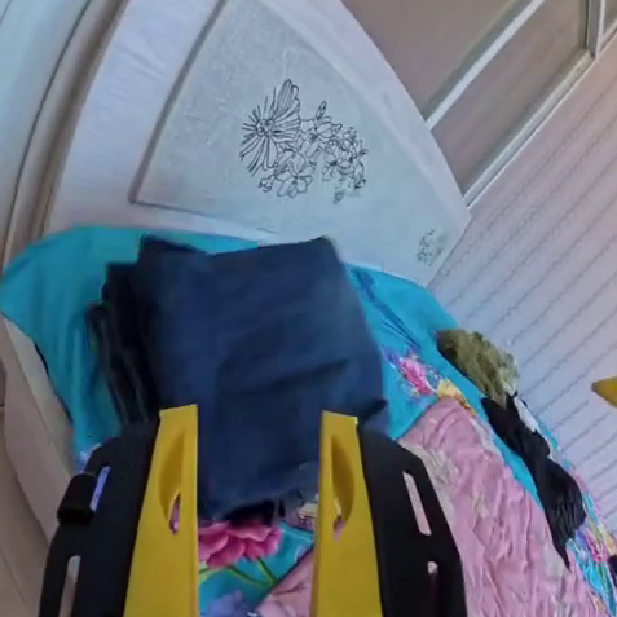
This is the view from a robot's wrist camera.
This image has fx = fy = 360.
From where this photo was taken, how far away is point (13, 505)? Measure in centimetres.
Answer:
About 54.8 cm.
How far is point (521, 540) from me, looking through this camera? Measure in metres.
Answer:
That's 0.595 m.
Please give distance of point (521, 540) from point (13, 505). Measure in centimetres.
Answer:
Best guess: 113.0 cm.
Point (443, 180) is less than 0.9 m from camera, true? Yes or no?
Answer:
no
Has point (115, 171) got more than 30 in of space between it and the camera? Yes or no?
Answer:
no
